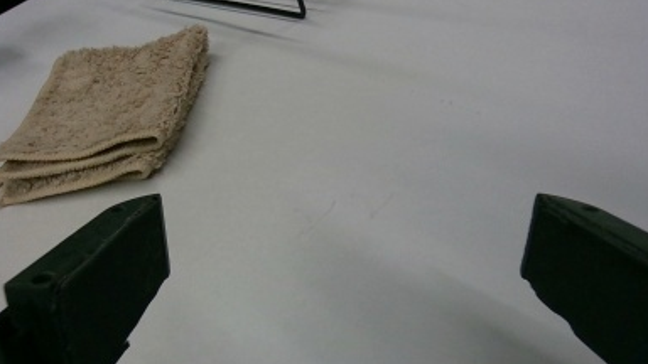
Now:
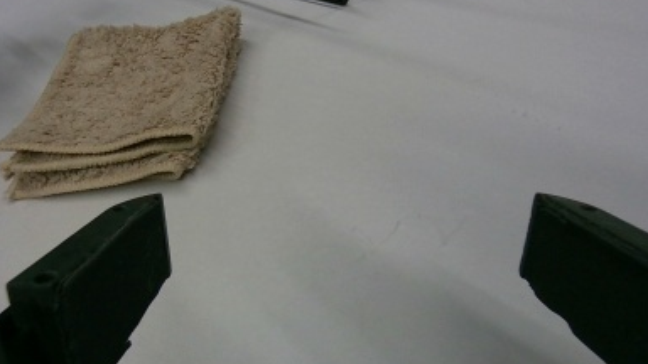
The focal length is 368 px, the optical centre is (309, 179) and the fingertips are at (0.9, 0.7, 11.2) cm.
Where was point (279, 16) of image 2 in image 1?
[244, 31]
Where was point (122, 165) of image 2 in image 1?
[97, 169]
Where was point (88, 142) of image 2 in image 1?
[67, 150]
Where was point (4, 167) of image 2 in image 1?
out of view
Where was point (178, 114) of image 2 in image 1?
[145, 120]
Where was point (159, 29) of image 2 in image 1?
[135, 49]
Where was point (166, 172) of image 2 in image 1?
[135, 172]
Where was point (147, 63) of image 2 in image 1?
[123, 79]
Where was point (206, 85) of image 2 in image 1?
[171, 93]
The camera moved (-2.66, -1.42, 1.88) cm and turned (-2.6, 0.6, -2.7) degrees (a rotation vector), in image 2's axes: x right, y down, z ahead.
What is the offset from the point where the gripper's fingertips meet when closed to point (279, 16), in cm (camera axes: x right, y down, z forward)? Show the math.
In image 1: (244, 31)
Lens distortion: small
With the camera's turn undone = (244, 31) rotated by (2.6, -0.6, 2.7) degrees = (246, 8)
Disparity in x = 246 - 279 = -33 px
Pixels from centre = 246 - 309 = -63 px
Depth = (focal length * move right - pixels from centre * move ahead) / disparity = (368 * (-2.66) - (-63) * 1.88) / (-33) = (-978.88 - (-118.44)) / (-33) = -860.44 / (-33) = 26.1 cm
Right of the camera ≈ -2.2 cm
Down from the camera ≈ -11.7 cm
Offset = (right, down, depth) - fingertips = (-2.2, -11.7, 26.1) - (0.9, 0.7, 11.2) = (-3.1, -12.4, 14.9) cm
If I closed now, would that point be between the fingertips? no
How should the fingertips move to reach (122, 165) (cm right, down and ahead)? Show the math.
In image 1: (97, 169)
Lens distortion: small
With the camera's turn undone = (97, 169) rotated by (2.6, -0.6, 2.7) degrees = (92, 142)
Disparity in x = 92 - 122 = -30 px
Pixels from centre = 92 - 309 = -217 px
Depth = (focal length * move right - pixels from centre * move ahead) / disparity = (368 * (-2.66) - (-217) * 1.88) / (-30) = (-978.88 - (-407.96)) / (-30) = -570.92 / (-30) = 19.0 cm
Right of the camera = (x - centre x) * depth / focal length = (122 - 309) * 19.0 / 368 = -9.7 cm
Down from the camera = (y - centre y) * depth / focal length = (165 - 179) * 19.0 / 368 = -0.7 cm
Offset = (right, down, depth) - fingertips = (-9.7, -0.7, 19.0) - (0.9, 0.7, 11.2) = (-10.6, -1.4, 7.8) cm
If I closed now, would that point be between the fingertips? no
